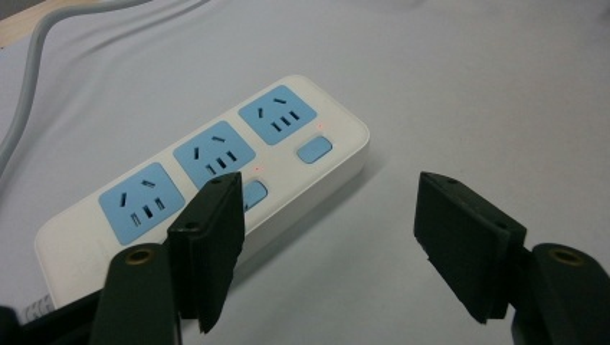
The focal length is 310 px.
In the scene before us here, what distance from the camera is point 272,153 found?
0.540 feet

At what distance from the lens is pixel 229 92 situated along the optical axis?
0.764ft

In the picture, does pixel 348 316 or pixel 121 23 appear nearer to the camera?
pixel 348 316

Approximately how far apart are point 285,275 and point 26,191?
6.86 inches

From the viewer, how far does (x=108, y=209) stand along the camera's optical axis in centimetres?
15.2

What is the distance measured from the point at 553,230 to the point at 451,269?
0.126 meters

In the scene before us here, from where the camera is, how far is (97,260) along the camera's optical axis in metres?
0.139

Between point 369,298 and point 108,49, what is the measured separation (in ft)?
0.937

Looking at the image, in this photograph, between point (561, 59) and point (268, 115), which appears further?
point (561, 59)

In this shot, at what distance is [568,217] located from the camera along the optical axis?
0.170m

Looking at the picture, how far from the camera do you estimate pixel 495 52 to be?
9.56 inches

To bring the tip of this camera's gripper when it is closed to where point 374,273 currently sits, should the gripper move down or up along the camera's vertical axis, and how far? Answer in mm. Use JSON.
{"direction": "down", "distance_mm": 44}

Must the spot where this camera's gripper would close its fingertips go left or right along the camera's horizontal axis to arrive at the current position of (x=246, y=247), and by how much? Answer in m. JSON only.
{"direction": "left", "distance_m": 0.038}

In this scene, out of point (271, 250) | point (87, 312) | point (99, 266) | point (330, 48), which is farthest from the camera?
point (330, 48)

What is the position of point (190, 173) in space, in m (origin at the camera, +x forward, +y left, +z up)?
(0.160, 0.059, 0.000)

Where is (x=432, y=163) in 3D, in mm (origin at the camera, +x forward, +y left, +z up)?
(192, -78, 6)

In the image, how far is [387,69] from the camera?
23.8cm

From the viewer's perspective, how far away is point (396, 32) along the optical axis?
10.30 inches

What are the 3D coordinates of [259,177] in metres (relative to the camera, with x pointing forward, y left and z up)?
(0.157, 0.023, -0.002)

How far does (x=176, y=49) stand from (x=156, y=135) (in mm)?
93

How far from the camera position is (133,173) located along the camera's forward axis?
16.3 centimetres

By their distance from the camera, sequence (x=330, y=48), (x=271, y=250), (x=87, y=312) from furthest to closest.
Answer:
1. (x=330, y=48)
2. (x=271, y=250)
3. (x=87, y=312)

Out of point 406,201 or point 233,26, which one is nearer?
point 406,201

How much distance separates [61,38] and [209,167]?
0.238m

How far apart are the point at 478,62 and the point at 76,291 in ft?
0.941

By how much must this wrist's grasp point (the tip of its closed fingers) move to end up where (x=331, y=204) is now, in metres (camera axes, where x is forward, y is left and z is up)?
(0.067, -0.006, -0.011)

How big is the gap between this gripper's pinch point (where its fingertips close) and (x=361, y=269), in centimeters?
6.7
